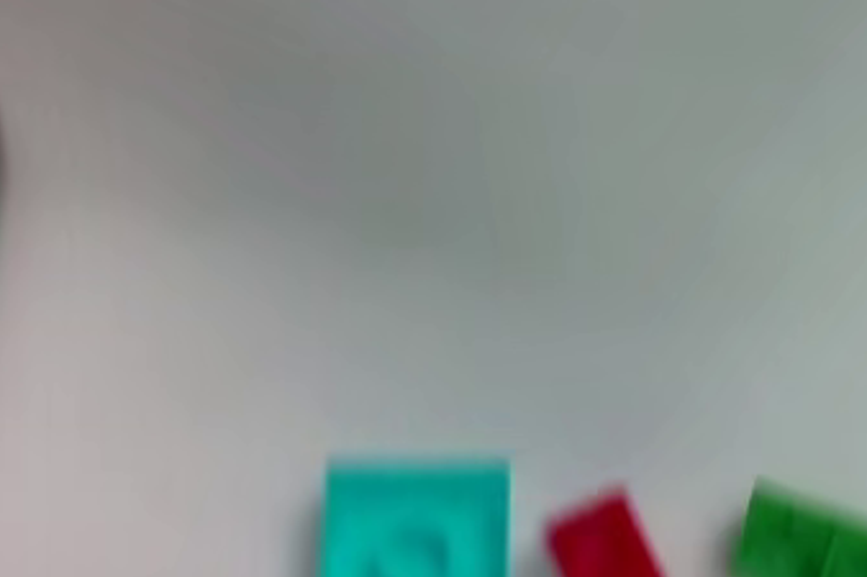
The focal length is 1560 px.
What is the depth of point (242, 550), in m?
0.269
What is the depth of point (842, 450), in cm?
28.4
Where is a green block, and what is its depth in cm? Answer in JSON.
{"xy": [811, 552], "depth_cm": 26.9}
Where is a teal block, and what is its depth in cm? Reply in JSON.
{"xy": [414, 534], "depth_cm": 26.5}
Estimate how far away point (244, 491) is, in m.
0.273
